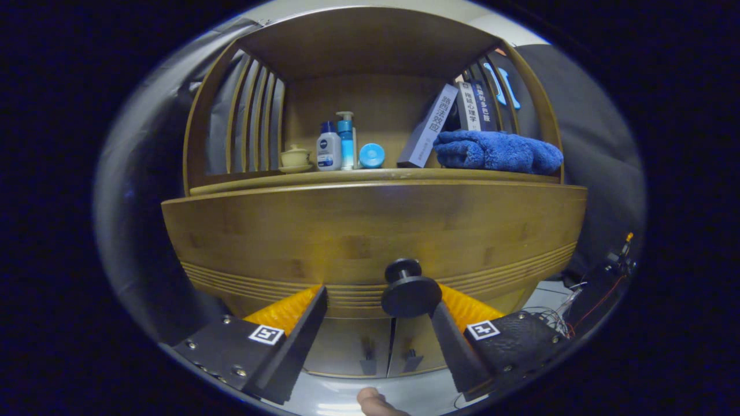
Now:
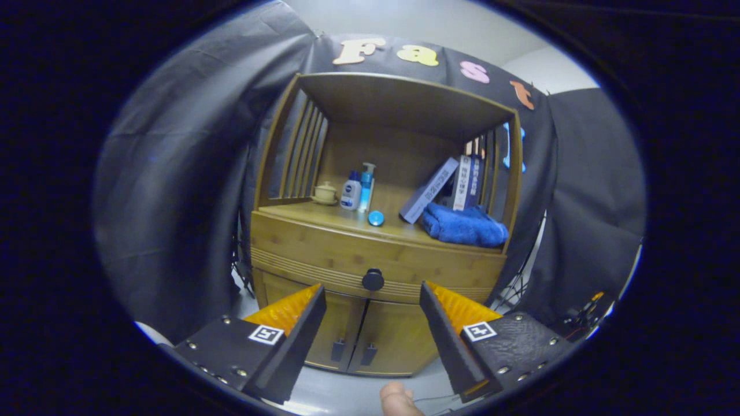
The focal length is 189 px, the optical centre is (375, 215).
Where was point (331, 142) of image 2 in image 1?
[292, 105]
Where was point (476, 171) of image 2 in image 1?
[481, 96]
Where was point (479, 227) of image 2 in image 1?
[532, 143]
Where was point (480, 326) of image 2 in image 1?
on the gripper
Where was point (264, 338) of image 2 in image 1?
on the gripper
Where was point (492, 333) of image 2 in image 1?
on the gripper
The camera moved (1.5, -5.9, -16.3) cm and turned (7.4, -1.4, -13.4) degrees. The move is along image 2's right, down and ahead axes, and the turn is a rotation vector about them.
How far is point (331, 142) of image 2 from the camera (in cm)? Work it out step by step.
Same point in image 1: (292, 105)
Lens distortion: too large to triangulate
Depth ≈ 65.4 cm
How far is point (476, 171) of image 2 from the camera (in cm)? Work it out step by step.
Same point in image 1: (481, 96)
Lens distortion: too large to triangulate
Depth ≈ 48.4 cm
